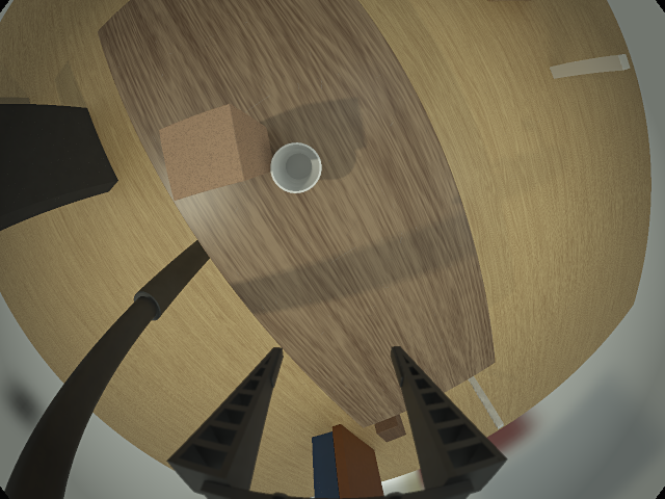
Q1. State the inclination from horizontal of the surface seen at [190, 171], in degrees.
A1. 0

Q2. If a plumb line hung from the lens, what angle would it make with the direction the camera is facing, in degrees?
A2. 21

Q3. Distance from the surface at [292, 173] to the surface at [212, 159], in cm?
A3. 23.7

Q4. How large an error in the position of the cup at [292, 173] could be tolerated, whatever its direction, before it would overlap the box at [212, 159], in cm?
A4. 0.6

